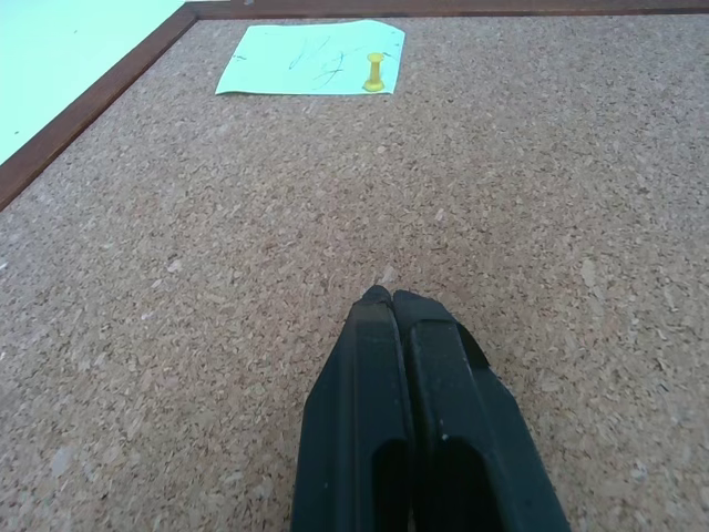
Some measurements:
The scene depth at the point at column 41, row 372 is 11 centimetres.
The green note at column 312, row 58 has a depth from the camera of 19 centimetres.
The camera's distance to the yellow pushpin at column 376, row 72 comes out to 18 centimetres.
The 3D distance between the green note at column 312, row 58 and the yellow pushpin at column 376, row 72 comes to 3 centimetres.
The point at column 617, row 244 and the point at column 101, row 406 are 13 centimetres apart.
